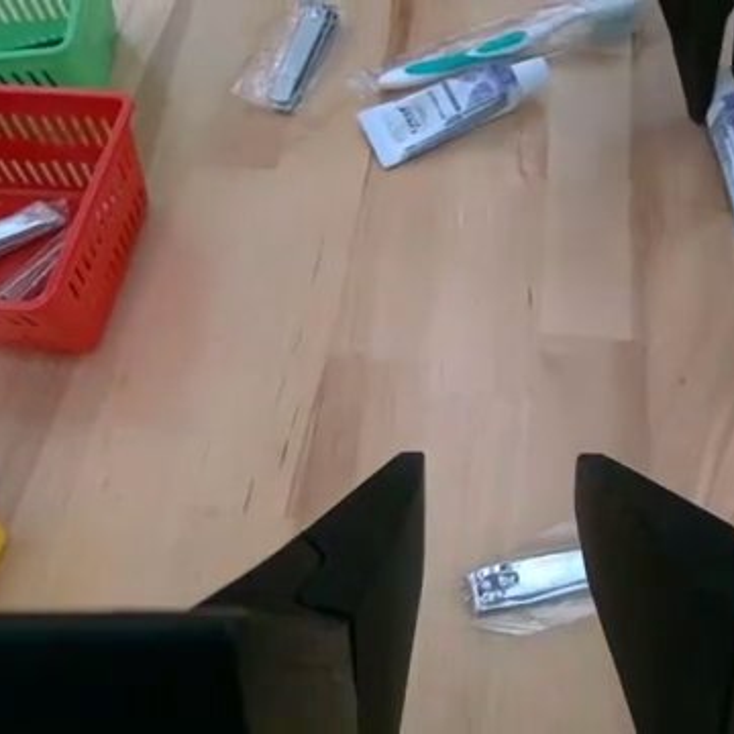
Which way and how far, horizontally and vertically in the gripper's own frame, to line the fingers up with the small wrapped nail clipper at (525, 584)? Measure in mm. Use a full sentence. The sideways and vertical offset from the gripper's axis to the small wrapped nail clipper at (525, 584) is 18 mm right and 96 mm down.
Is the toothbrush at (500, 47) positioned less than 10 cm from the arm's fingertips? no
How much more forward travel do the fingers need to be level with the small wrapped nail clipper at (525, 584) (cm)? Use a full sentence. The fingertips would draw even with the small wrapped nail clipper at (525, 584) after a forward move of 10 cm.
